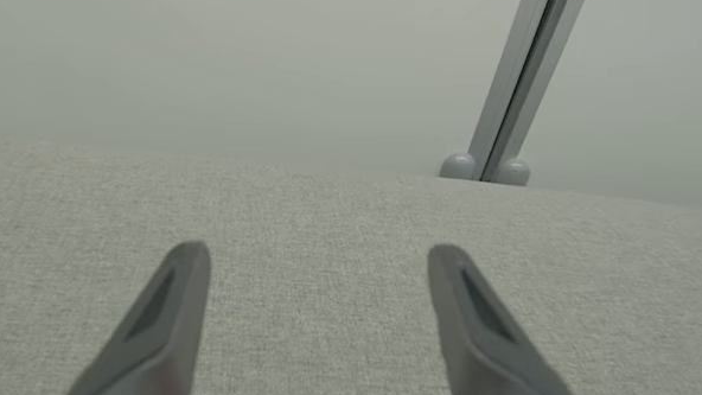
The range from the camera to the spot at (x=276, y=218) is 12.2 in.
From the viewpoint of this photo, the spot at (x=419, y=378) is 8.9 in away.
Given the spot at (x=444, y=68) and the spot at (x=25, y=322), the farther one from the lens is the spot at (x=444, y=68).
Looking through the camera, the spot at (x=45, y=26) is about 22.6 in away.
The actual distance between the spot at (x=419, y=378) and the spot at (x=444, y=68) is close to 18.5 in.
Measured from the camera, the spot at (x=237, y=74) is 24.5 in away.
